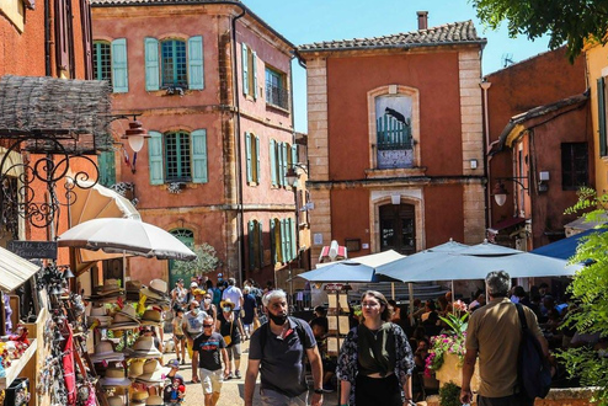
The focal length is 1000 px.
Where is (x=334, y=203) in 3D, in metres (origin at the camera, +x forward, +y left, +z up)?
(30.34, -0.91, -0.02)

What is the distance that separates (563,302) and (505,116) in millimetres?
13783

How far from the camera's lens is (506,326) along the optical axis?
6.91 metres

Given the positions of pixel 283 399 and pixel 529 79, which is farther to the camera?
pixel 529 79

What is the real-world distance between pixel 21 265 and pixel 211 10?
27.8 m

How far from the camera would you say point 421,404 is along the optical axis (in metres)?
12.0

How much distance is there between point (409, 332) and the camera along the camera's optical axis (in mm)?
16201

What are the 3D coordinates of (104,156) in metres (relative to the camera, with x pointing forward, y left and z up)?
(33.10, 6.58, 1.52)

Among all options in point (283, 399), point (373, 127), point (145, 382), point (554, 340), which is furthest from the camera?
point (373, 127)

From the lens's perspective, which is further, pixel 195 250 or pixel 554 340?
pixel 195 250

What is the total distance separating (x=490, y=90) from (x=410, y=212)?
15.1 feet

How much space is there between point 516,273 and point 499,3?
19.0 ft

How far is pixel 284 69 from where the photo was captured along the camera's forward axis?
40644mm

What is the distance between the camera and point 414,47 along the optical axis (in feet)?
99.2

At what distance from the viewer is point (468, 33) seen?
101 ft

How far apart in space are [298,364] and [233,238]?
82.6 feet

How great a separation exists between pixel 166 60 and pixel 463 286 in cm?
1247

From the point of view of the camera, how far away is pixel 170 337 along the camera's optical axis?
22.1m

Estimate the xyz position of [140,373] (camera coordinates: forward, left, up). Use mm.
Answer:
(10807, 1762, -1843)

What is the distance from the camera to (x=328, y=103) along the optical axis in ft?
100.0

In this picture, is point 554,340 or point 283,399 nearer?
point 283,399

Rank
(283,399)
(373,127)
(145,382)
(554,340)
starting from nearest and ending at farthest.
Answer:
(283,399) → (145,382) → (554,340) → (373,127)

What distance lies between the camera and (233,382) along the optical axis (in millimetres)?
17936
